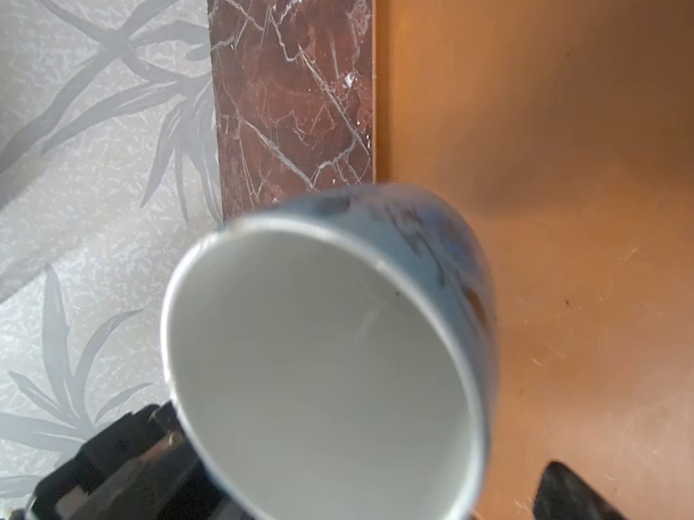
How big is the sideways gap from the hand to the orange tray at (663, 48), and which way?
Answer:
Right by 12 cm
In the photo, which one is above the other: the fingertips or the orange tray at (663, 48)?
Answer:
The orange tray at (663, 48)
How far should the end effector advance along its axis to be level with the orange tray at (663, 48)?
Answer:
10 cm
